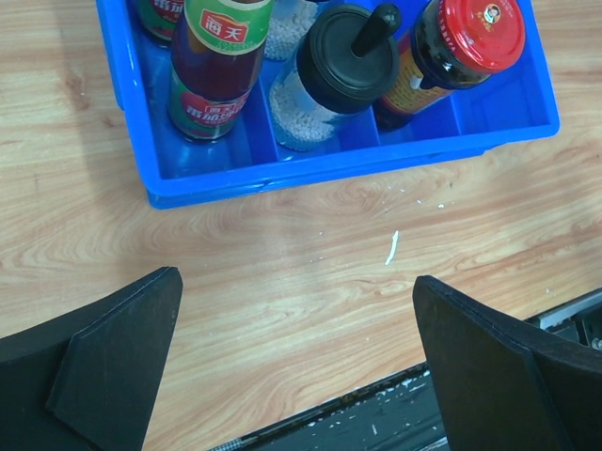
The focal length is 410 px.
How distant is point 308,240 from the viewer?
0.35 m

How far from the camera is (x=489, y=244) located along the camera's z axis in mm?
420

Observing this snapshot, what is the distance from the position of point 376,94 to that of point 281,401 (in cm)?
24.3

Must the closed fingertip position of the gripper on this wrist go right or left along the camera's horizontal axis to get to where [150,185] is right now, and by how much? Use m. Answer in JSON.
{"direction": "left", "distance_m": 0.082}

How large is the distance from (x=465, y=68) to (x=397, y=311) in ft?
0.70

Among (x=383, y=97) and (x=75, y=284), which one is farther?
(x=383, y=97)

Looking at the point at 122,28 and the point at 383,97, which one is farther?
the point at 383,97

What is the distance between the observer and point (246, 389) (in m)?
0.32

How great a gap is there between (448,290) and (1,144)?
303 mm

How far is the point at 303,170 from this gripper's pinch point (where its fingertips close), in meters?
0.12

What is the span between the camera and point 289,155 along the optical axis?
1.136 ft

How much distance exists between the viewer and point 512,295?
42.4 cm

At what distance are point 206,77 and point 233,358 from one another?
0.21m

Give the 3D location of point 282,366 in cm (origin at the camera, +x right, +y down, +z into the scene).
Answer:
(-1.5, 11.5, 32.8)

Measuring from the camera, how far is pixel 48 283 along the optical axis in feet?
0.90

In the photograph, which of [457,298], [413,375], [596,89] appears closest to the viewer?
[457,298]

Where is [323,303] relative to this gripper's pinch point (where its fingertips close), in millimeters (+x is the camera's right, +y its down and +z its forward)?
(21, 47, 198)

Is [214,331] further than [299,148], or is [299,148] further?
[299,148]

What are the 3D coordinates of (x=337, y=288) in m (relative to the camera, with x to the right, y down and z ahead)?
(0.031, 0.055, 0.353)

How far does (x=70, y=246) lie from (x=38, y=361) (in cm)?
24.3

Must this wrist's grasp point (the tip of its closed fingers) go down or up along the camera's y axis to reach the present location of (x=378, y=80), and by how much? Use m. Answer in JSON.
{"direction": "up", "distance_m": 0.109}

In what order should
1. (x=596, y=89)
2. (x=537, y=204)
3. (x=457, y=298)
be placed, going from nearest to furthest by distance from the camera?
(x=457, y=298)
(x=537, y=204)
(x=596, y=89)

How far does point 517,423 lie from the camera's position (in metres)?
0.08

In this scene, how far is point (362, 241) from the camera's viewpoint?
36.7cm

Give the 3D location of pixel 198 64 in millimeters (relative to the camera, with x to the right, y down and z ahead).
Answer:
(-54, -84, 212)

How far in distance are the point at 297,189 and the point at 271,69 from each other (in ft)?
0.34

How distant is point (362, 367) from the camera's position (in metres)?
0.35
